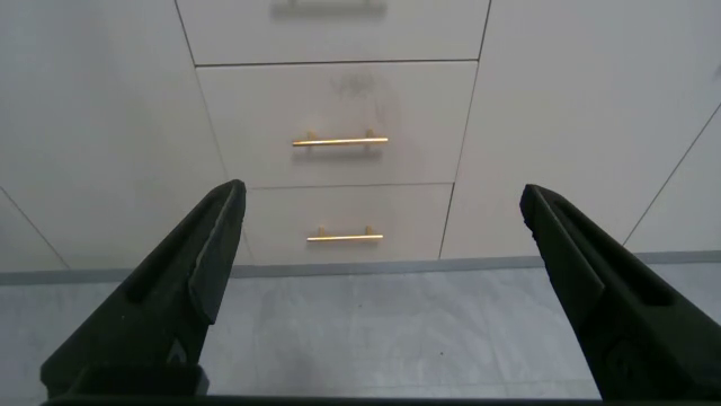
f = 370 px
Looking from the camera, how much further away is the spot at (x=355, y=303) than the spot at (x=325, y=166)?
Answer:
19.9 centimeters
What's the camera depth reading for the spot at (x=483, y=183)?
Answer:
66.9 centimeters
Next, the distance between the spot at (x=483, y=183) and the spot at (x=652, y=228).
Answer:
43.2 centimeters
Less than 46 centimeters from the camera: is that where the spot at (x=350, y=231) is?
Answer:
nope
